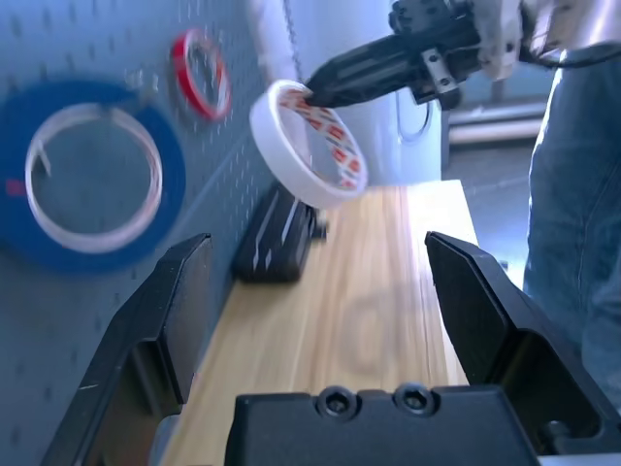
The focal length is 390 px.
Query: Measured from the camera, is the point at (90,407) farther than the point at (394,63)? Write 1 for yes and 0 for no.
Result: 0
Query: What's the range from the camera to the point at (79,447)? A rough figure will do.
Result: 6 cm
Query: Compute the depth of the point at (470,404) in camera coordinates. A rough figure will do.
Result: 6 cm
